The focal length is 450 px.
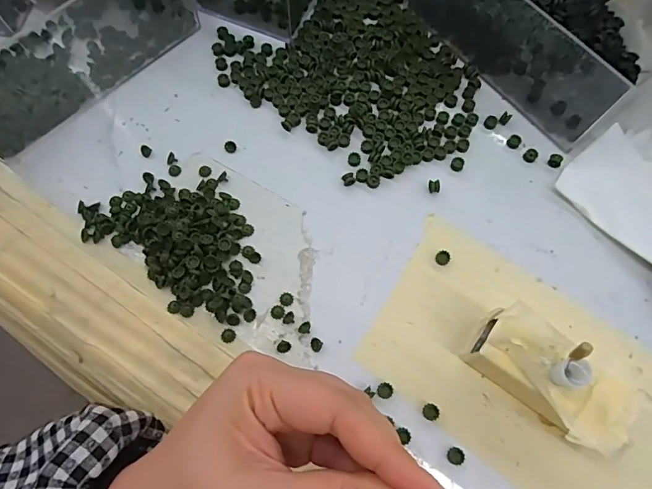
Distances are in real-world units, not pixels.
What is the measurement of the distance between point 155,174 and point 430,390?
8.69 inches

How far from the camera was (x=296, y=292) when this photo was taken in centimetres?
27.4

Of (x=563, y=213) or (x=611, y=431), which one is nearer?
(x=611, y=431)

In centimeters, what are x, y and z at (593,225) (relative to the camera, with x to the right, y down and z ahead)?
(17.3, -1.3, 28.7)

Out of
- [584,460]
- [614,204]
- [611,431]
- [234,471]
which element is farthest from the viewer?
[614,204]

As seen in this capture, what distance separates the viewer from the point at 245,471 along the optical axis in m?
0.16

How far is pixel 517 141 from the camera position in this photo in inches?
12.09

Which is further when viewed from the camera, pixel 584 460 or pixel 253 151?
pixel 253 151

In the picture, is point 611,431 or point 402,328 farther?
point 402,328

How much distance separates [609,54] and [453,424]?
0.860ft

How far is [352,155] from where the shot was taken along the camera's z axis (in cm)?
30.1

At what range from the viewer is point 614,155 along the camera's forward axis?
0.30 m

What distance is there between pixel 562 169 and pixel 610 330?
0.354 feet

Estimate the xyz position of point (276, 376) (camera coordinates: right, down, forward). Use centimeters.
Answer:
(-1.9, 5.0, 17.0)

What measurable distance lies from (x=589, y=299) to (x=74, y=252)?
1.046 ft

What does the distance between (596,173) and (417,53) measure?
0.489 feet

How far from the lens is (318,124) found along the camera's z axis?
311 mm

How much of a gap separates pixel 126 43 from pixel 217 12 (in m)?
0.07

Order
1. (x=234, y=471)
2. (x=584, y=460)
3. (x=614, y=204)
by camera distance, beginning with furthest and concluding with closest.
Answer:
(x=614, y=204) > (x=584, y=460) > (x=234, y=471)

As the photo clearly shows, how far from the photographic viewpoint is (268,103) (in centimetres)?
31.8

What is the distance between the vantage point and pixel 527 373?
0.742ft

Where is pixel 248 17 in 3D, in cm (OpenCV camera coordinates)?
(-6.0, -17.6, 34.5)

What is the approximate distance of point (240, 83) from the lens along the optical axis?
322 mm
